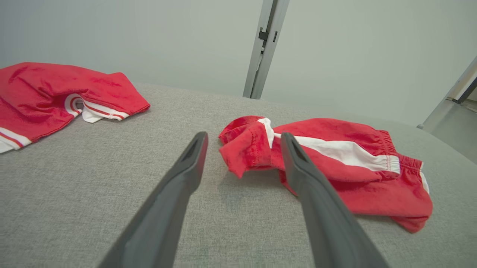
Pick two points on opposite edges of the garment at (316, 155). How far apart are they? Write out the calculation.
Physical size ~ 31.0 cm
Edge pixels: (226, 126), (428, 191)
Size in the image = sqrt((428 - 226)**2 + (191 - 126)**2) = 212 px
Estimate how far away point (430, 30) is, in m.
0.661
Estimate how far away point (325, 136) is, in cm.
25.1
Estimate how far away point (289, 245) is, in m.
0.174
